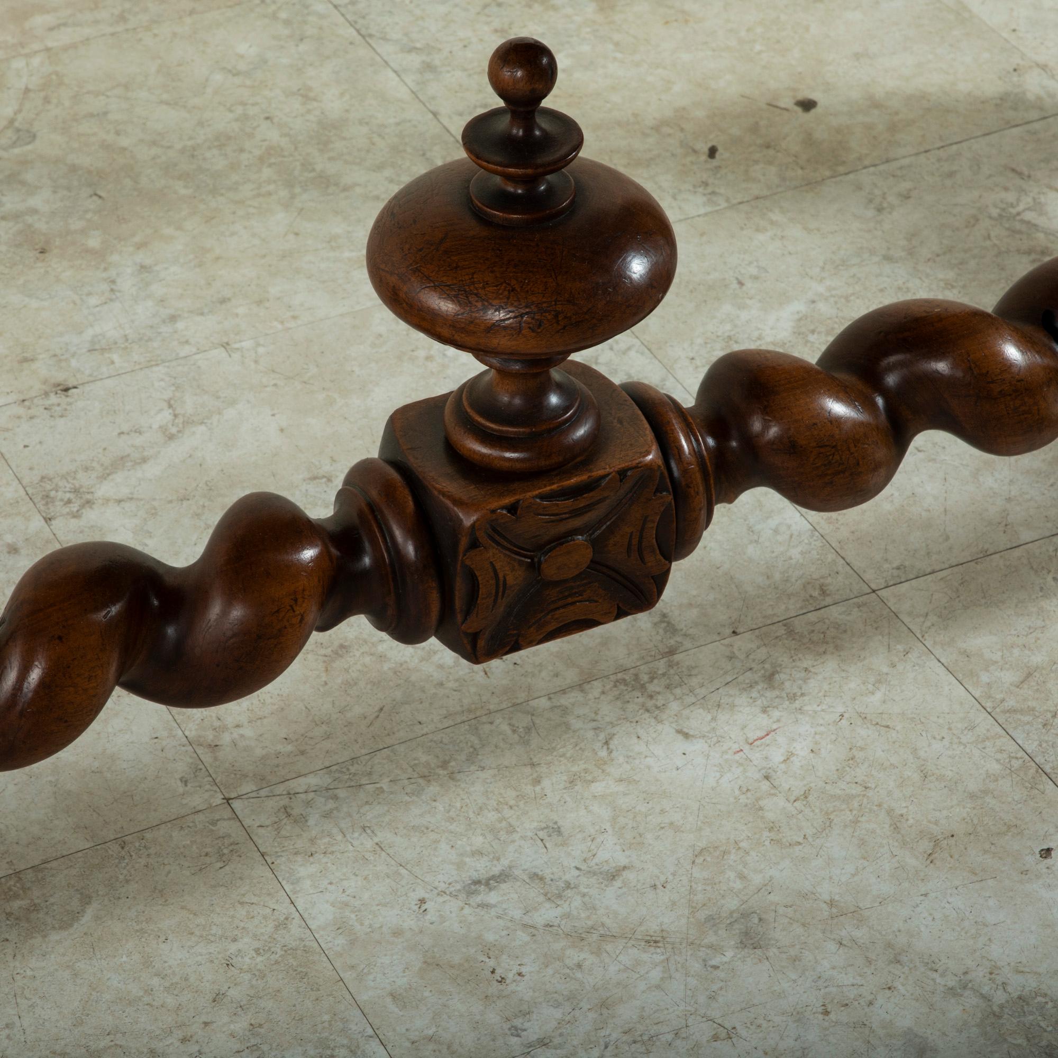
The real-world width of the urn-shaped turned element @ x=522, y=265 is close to 11.1 centimeters.
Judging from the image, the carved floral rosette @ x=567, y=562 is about 9.8 centimeters long.
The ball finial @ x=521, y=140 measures 4.3 centimeters across.
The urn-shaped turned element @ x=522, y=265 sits 76.4 centimeters from the camera.
